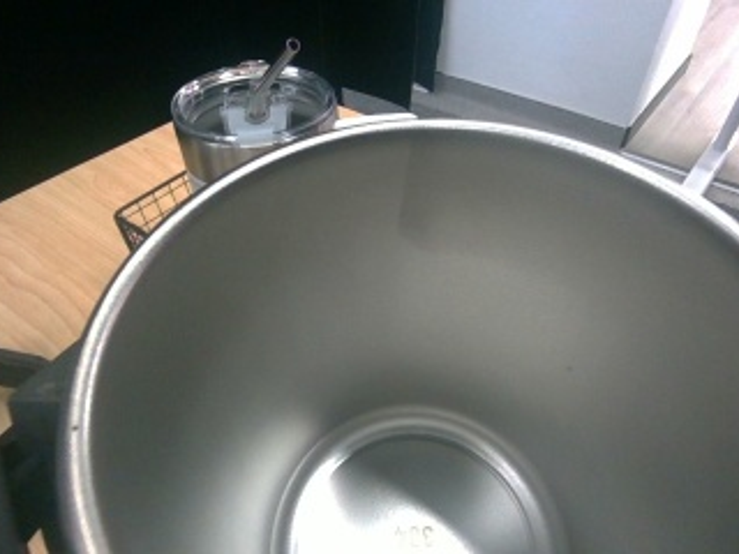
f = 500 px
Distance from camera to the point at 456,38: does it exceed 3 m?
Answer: no
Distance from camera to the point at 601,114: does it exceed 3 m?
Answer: no
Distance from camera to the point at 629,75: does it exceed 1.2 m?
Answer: yes
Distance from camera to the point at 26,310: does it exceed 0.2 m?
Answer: yes
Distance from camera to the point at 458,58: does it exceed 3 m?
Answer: no
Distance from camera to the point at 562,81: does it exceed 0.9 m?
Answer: yes
